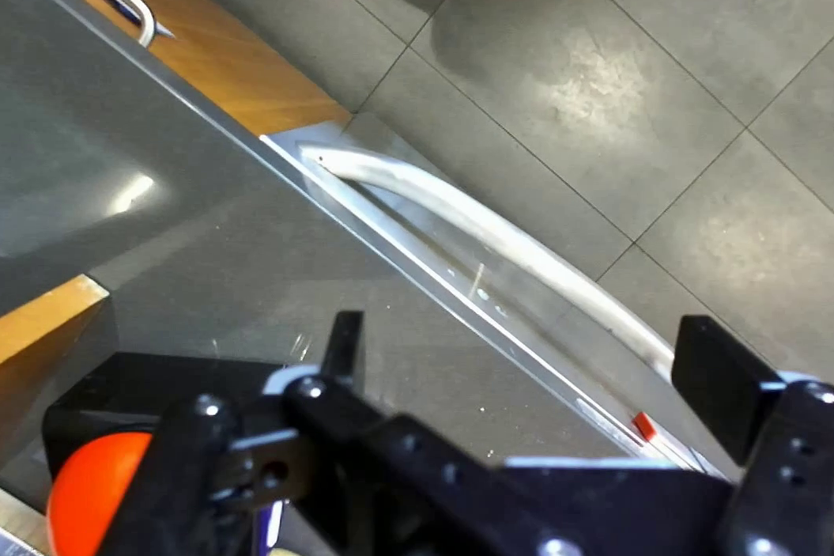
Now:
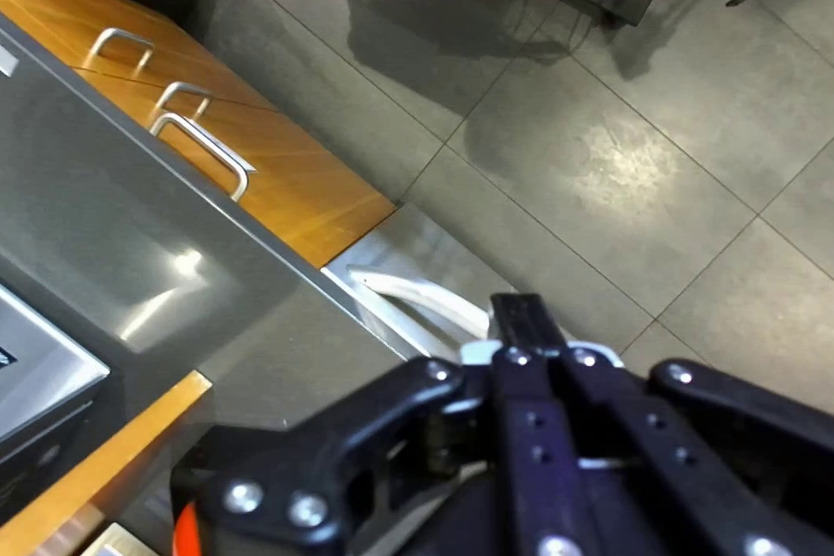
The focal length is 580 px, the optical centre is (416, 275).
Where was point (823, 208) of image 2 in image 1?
[813, 120]
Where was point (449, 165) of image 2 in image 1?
[413, 71]
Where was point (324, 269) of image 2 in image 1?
[265, 137]
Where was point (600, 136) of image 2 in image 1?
[582, 39]
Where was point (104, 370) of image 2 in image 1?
out of view
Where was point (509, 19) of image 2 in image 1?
out of view
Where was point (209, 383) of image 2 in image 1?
[104, 291]
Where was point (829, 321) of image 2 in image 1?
[811, 242]
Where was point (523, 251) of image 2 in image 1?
[495, 169]
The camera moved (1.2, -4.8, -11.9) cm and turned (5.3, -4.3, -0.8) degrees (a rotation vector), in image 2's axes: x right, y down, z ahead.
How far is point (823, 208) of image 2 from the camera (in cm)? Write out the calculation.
Same point in image 1: (813, 120)
Lens distortion: small
Corrected for the turn = (813, 120) rotated by (-5.3, 4.3, 0.8) degrees = (873, 175)
Shift in x = 873 - 823 = 50 px
Pixels from centre = 873 - 416 = 457 px
Depth = (focal length × move right - pixels from centre × move ahead) / shift = (580 × 1.2 - 457 × (-11.9)) / 50 = (696 - (-5438.3)) / 50 = 6134.3 / 50 = 122.7 cm
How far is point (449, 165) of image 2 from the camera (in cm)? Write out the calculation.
Same point in image 1: (413, 71)
Lens distortion: small
Corrected for the turn = (413, 71) rotated by (-5.3, 4.3, 0.8) degrees = (459, 129)
Shift in y = 129 - 165 = -36 px
Pixels from centre = 129 - 275 = -146 px
Depth = (focal length × move down - pixels from centre × move ahead) / shift = (580 × (-4.8) - (-146) × (-11.9)) / (-36) = (-2784 - 1737.4) / (-36) = -4521.4 / (-36) = 125.6 cm
